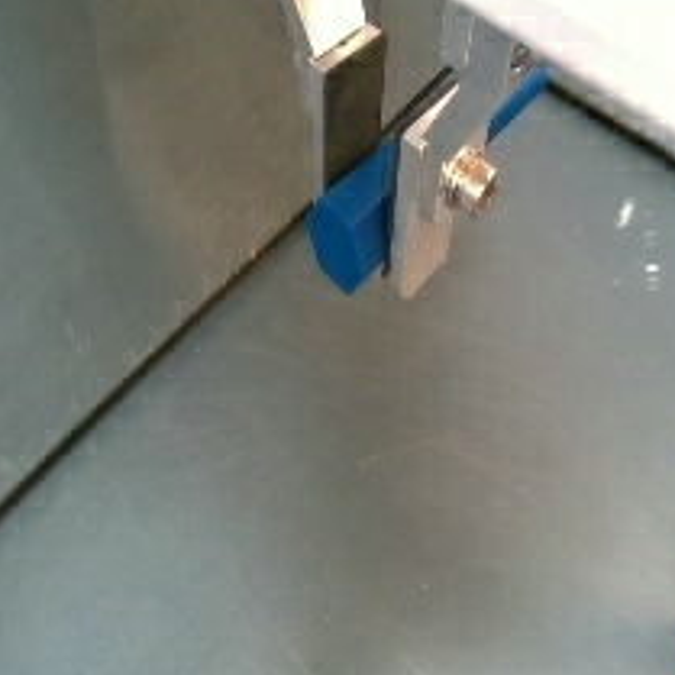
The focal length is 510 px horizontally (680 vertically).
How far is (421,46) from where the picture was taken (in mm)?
279

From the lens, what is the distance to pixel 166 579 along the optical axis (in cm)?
17.3

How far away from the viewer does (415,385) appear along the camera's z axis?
0.206 m

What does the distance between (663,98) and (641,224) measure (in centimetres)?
22.0

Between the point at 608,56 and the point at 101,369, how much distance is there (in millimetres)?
183

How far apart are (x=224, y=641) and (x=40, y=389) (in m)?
0.093

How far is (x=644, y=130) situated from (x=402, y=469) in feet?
0.655

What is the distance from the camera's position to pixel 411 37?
0.274 m

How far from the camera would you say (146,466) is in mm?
191

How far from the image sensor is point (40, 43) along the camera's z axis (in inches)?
6.99

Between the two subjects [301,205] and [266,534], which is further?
[301,205]

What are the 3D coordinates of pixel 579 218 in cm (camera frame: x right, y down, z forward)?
(12.1, -4.5, 24.9)

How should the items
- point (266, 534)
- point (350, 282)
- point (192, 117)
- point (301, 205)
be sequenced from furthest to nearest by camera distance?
point (301, 205)
point (192, 117)
point (266, 534)
point (350, 282)

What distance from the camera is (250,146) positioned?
0.224 metres

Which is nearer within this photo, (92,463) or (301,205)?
(92,463)

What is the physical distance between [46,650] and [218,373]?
0.091m

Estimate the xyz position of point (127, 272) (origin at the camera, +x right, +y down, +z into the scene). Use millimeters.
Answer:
(-81, -19, 197)

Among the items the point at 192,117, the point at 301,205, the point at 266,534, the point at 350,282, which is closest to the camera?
the point at 350,282

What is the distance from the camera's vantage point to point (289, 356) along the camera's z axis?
0.212 meters

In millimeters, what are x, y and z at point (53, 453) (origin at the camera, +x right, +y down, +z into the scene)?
(-108, 33, 193)

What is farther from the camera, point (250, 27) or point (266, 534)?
point (250, 27)

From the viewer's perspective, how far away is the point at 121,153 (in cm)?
19.4

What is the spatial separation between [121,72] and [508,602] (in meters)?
0.202
